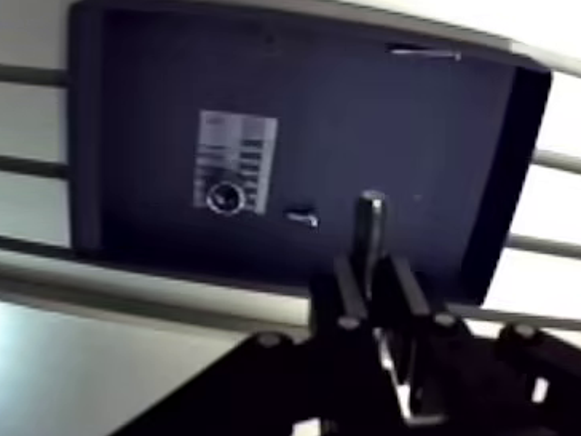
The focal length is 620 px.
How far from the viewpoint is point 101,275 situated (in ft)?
1.09

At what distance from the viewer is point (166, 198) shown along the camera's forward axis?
0.30 metres

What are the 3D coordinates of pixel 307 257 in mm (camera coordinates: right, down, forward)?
(9, 20, 314)

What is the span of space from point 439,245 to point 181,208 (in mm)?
133

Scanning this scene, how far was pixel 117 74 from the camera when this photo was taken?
0.27 meters

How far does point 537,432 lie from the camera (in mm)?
91

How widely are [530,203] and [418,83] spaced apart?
95mm

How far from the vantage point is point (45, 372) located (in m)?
0.35

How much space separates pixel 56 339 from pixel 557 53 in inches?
12.45

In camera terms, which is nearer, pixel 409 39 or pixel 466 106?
pixel 409 39

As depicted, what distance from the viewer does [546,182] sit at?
0.999ft

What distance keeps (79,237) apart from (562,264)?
0.26m

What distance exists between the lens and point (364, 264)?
184mm

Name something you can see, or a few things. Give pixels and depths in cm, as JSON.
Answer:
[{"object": "short metal bolt", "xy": [369, 218], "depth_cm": 19.4}, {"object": "dark tray", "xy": [131, 106], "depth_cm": 27.7}, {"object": "tiny screw", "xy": [302, 214], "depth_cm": 30.0}, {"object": "thin pin", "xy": [425, 53], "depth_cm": 26.0}]

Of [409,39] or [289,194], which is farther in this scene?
[289,194]

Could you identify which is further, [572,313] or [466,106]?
[572,313]

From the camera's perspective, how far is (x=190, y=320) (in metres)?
0.34

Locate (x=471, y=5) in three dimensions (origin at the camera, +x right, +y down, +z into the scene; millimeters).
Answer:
(84, -97, 262)
